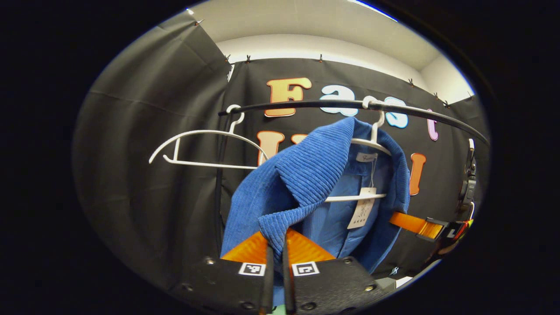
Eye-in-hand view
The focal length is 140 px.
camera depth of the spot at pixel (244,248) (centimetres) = 8
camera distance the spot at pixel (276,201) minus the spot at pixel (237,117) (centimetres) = -24
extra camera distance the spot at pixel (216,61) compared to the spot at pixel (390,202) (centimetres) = 48
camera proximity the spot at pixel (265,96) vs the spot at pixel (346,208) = spot at pixel (346,208)
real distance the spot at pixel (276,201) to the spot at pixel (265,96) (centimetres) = 81
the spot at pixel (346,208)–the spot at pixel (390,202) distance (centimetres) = 9
